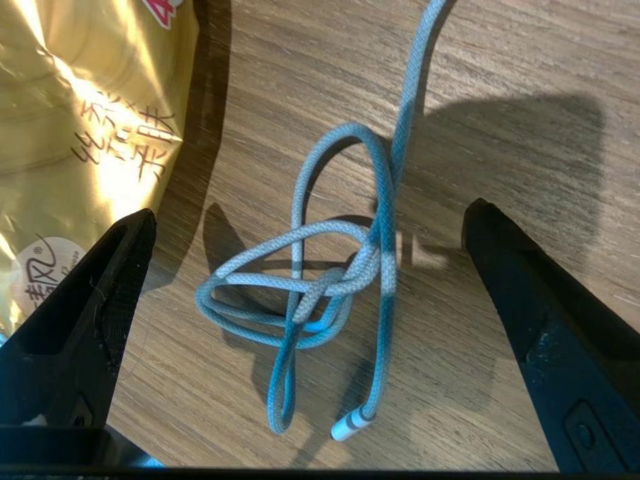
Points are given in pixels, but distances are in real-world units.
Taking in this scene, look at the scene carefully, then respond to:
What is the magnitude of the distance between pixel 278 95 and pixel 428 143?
0.173 feet

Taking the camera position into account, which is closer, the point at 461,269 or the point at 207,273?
the point at 461,269

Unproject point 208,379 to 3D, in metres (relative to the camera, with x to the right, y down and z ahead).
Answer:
(-0.047, 0.058, 0.176)

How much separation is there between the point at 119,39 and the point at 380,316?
0.384 ft

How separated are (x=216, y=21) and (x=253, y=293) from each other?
3.87 inches

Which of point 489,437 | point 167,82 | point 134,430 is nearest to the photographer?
point 167,82

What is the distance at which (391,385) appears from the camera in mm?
155

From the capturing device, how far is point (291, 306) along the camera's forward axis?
153 mm

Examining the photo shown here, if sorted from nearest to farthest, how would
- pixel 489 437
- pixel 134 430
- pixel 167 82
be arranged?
pixel 167 82 < pixel 489 437 < pixel 134 430

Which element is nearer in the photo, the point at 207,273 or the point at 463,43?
the point at 463,43

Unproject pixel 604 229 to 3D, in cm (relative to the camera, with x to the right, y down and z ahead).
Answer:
(8.1, -0.3, 13.0)

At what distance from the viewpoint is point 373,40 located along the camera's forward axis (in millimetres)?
136

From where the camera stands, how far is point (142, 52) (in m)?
0.121

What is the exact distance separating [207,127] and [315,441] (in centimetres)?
12.7

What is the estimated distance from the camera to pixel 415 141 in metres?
0.139

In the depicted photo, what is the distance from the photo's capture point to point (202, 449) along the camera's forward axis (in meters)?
0.185

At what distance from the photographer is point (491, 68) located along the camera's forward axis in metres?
0.130

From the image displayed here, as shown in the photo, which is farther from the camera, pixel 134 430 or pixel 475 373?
pixel 134 430

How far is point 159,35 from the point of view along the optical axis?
12.2 cm

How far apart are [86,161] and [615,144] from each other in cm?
15.4

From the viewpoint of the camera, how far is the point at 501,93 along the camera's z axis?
0.131 meters

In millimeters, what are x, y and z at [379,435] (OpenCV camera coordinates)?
(21, 72, 160)
